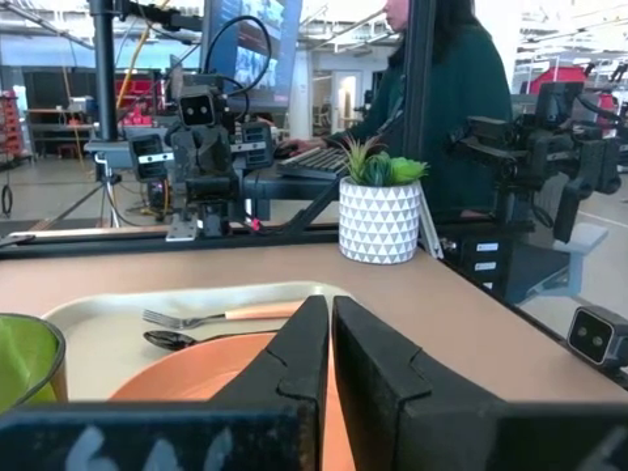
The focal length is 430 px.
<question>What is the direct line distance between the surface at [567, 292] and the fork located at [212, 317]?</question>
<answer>Around 1.395m.</answer>
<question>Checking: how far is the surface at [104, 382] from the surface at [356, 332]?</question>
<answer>Around 0.361m.</answer>
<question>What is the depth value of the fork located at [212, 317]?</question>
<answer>Around 0.470m.</answer>
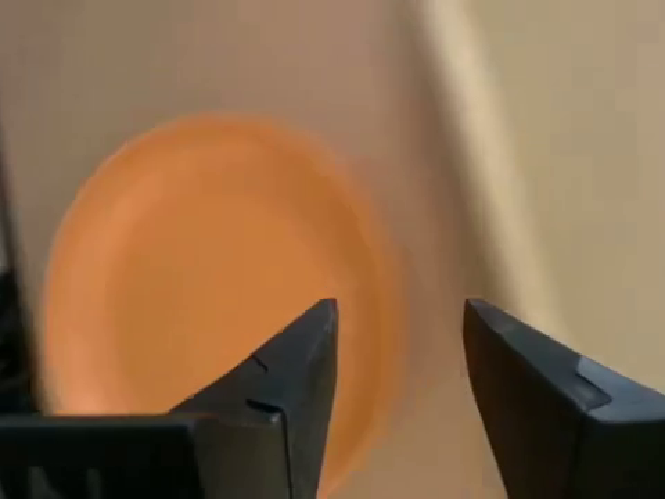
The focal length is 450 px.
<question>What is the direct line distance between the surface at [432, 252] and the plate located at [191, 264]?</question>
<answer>Around 0.168m.</answer>
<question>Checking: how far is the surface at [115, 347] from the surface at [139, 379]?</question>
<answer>Around 0.030m.</answer>
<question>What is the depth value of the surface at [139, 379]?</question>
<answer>Around 0.339m.</answer>
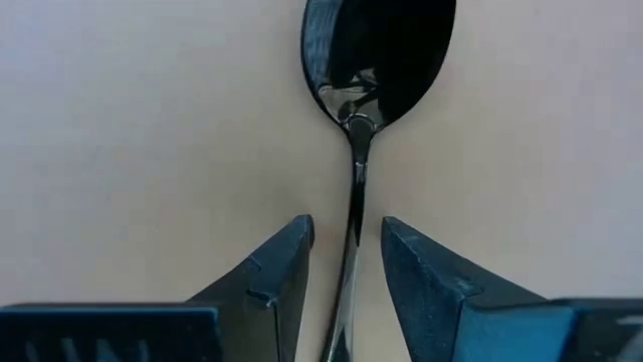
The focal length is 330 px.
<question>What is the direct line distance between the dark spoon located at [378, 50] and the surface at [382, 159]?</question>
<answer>Around 0.031m.</answer>
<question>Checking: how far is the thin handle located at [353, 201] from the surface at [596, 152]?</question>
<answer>Around 0.079m.</answer>
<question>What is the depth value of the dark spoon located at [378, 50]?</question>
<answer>Around 0.091m.</answer>
